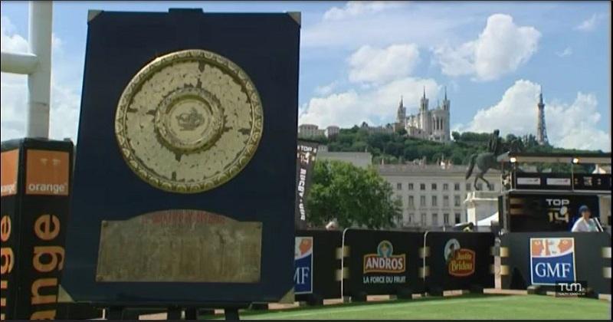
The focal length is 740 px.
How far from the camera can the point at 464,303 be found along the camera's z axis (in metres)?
12.6

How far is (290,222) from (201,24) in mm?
1720

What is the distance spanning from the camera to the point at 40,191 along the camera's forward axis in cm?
784

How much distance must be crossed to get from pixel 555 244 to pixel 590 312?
4.28 metres

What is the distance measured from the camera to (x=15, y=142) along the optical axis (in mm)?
7844

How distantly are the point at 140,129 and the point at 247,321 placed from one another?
2.77 meters

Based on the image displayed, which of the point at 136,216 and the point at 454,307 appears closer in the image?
the point at 136,216

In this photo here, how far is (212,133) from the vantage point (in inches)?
229

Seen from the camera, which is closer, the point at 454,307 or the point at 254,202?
the point at 254,202

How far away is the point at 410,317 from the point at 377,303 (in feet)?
8.19

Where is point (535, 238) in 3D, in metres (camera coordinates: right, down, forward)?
(4.78, 1.63, 15.45)

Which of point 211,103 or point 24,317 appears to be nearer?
point 211,103

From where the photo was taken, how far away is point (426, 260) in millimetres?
15055

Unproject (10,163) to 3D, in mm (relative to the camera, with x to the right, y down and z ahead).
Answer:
(-3172, 29, 7910)

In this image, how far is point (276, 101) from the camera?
580 centimetres

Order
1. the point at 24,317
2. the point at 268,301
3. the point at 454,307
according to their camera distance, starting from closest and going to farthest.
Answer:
1. the point at 268,301
2. the point at 24,317
3. the point at 454,307

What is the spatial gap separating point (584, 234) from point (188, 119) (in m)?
11.0

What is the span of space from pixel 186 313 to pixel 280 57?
7.20 ft

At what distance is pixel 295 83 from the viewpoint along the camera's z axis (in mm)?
5766

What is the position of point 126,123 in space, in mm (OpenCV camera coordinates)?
(-1419, -292, 5809)

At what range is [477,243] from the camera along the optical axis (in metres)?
16.2

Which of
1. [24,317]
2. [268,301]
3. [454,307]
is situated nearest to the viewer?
[268,301]

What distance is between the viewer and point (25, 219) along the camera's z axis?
7773mm
